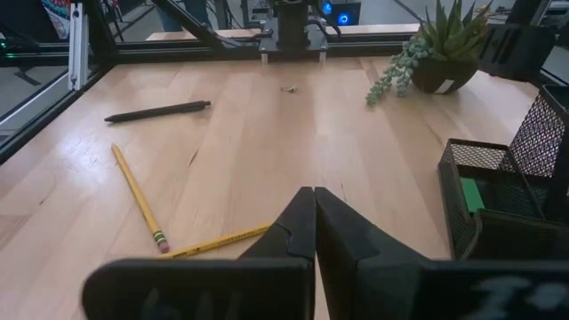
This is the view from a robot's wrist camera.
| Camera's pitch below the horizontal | 41° |
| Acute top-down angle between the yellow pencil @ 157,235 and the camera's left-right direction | 53° |
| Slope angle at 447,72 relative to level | 76° |
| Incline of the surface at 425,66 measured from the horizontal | 77° |
